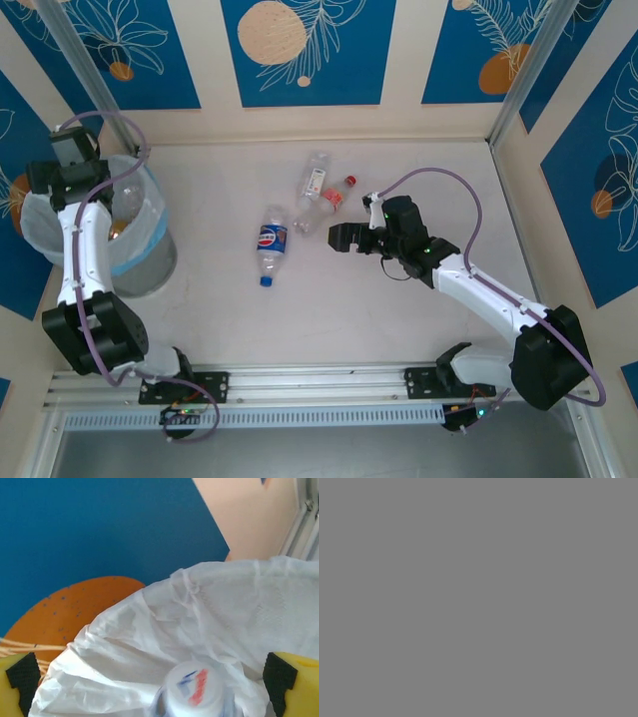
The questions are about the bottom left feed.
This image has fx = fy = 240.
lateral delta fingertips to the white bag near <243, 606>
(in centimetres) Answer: About 5 centimetres right, I think.
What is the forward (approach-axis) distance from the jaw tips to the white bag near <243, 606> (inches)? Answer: About 2 inches.
